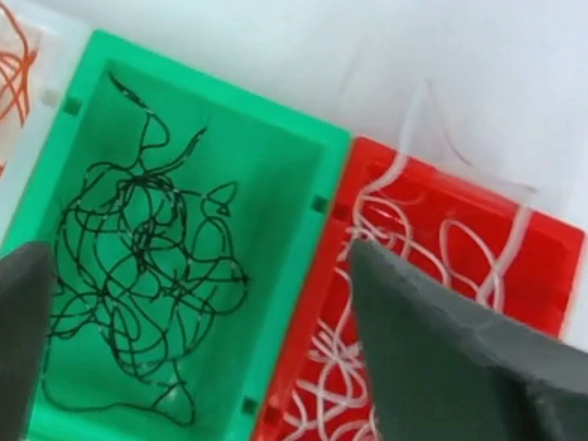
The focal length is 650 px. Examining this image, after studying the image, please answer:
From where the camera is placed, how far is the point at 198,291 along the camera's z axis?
0.337m

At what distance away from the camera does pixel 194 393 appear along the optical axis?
33.1 cm

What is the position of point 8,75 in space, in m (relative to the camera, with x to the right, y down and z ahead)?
(-0.141, -0.071, 0.300)

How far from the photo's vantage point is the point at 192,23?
13.67 inches

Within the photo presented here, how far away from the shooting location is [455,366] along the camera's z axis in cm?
9.4

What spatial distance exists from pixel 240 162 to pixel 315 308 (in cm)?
9.0

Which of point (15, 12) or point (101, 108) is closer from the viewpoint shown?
point (15, 12)

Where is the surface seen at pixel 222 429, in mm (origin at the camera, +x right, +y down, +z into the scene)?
(-30, 86, 271)

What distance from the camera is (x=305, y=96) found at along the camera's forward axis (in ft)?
1.191

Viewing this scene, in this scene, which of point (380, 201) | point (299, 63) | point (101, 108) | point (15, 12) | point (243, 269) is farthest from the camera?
point (299, 63)

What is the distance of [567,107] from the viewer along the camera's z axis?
408 mm

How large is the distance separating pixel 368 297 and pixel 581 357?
55mm

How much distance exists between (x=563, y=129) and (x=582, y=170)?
0.087 feet

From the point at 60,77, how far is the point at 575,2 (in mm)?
319

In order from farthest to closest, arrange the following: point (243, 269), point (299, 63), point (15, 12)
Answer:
point (299, 63)
point (243, 269)
point (15, 12)

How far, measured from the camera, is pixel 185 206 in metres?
0.332

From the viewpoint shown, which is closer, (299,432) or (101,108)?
(101,108)

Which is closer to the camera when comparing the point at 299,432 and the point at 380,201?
the point at 380,201

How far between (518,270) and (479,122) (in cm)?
11.2

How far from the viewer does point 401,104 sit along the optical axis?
1.244 ft

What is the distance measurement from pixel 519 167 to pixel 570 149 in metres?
0.036

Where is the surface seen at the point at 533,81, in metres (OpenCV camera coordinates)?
(0.140, -0.083, 0.403)

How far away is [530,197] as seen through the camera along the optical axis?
39.7cm
